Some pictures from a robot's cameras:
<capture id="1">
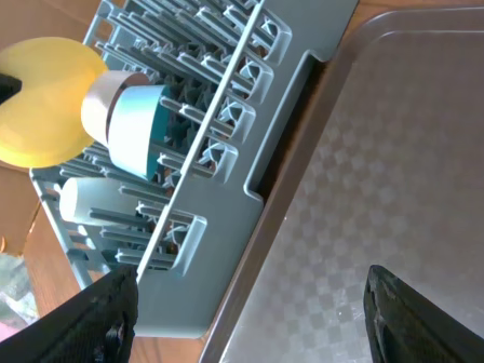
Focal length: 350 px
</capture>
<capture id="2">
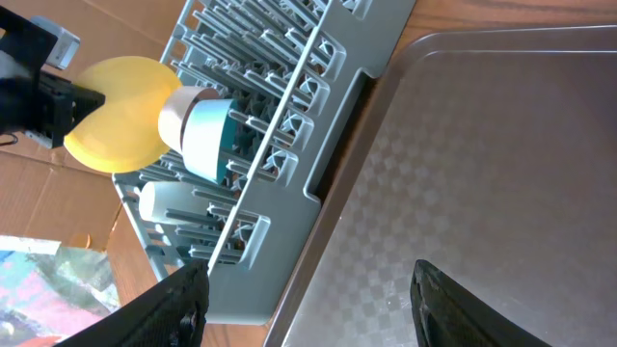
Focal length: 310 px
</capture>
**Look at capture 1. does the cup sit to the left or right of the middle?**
left

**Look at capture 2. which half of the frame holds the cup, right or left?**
left

